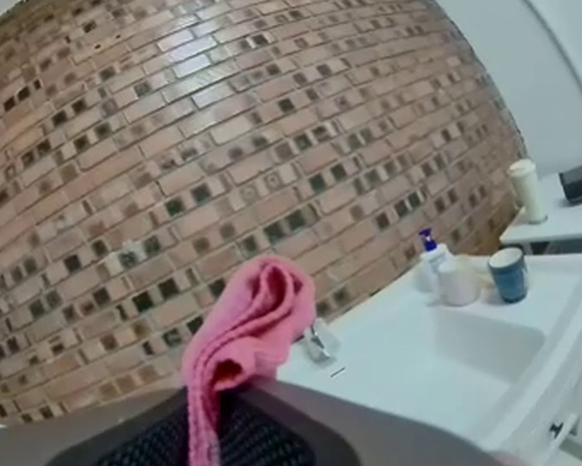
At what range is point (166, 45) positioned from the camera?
0.648 metres

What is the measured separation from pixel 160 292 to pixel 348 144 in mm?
687

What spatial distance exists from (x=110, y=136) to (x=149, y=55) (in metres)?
0.300

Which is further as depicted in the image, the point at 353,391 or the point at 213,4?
the point at 213,4

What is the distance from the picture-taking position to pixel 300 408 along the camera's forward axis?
7.6 cm

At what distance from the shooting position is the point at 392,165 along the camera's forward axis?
2.735 feet

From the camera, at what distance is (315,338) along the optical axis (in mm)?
614

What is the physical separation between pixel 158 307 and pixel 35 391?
510mm

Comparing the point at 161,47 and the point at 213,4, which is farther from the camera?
the point at 213,4

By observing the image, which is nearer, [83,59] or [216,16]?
[83,59]

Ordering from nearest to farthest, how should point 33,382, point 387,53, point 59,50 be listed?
point 33,382, point 59,50, point 387,53

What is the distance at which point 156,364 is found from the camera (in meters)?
0.570

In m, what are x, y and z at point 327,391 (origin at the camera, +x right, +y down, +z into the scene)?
(0.100, 0.352, 0.546)

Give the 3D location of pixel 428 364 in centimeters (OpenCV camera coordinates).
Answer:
(31.2, 27.2, 52.8)

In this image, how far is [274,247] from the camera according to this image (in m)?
0.693

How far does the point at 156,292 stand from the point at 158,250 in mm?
110

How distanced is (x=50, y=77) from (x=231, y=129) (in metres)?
0.640

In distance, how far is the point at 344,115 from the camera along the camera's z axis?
2.616ft

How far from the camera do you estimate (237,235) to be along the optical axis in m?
0.663

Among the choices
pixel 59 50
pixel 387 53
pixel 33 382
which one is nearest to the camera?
pixel 33 382

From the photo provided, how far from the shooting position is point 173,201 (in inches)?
24.32

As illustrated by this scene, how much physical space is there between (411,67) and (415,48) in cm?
12.3

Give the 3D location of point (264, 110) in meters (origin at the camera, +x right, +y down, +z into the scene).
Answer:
(-0.062, -0.356, 0.718)
